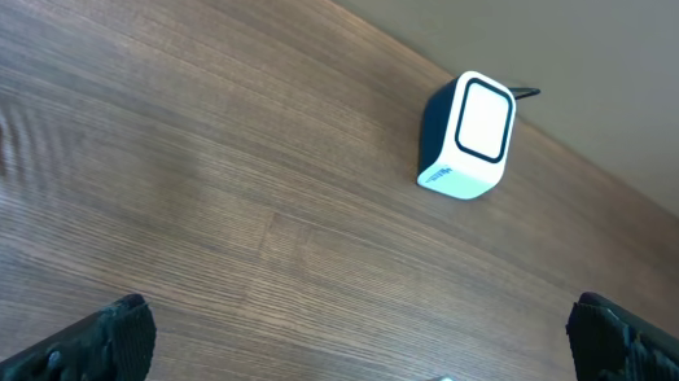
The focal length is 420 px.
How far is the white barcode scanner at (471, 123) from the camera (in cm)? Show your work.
Real span: about 13.8 cm
Opposite edges: (441, 191), (492, 79)
Apparent span = sqrt((492 - 441)^2 + (191 - 79)^2) = 123 px
Distance from the camera = focal length * real span / apparent span = 420 * 13.8 / 123 = 47.1 cm
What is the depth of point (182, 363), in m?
0.309
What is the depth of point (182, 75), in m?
0.386
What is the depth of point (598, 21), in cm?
47.8
